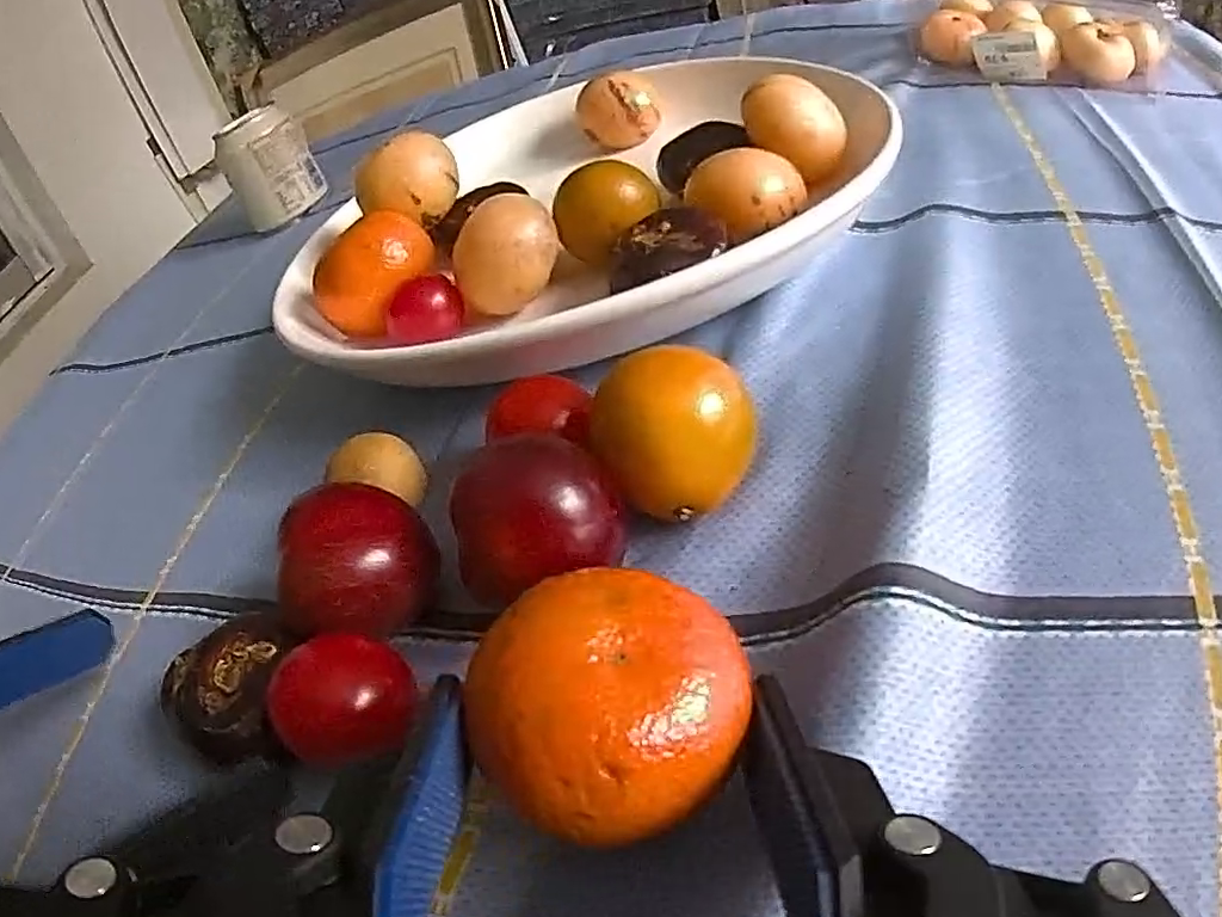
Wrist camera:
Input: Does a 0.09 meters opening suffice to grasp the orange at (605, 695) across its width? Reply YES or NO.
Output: YES
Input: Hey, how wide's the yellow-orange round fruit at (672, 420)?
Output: 0.035 meters
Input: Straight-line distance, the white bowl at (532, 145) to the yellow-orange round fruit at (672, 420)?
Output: 0.268 meters
